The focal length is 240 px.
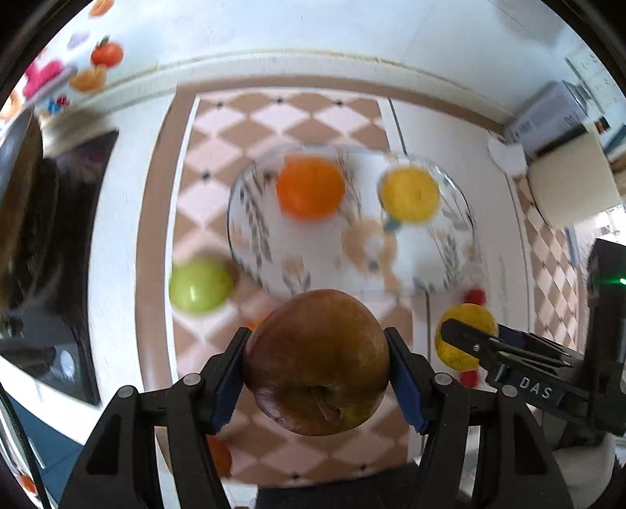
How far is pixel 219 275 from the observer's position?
20.0cm

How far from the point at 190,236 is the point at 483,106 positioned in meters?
0.546

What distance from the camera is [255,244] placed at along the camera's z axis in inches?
9.15

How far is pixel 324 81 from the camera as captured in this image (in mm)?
302

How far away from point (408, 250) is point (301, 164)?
0.486 feet

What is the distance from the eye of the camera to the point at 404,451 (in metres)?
0.219

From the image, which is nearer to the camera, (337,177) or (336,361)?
(336,361)

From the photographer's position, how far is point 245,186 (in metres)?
0.232

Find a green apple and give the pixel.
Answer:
[201, 285]

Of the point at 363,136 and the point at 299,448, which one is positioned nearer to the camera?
the point at 299,448

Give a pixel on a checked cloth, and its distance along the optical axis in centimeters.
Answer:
(290, 116), 28.4 centimeters

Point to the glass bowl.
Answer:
(274, 251)

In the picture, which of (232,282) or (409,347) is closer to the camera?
(232,282)

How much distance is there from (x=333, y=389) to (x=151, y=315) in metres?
0.231

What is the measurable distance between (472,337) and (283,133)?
291 mm

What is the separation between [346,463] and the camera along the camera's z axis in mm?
210

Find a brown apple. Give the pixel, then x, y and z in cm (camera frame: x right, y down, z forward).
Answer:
(317, 362), at (0.2, 3.9, 8.2)

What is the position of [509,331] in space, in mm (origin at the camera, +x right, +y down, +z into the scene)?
(173, 65, 154)

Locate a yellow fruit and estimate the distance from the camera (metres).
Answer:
[410, 194], 0.213 metres

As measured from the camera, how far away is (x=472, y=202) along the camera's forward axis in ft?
0.972

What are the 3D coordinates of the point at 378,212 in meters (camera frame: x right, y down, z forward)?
(0.074, -0.048, 0.263)

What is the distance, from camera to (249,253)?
0.223 m
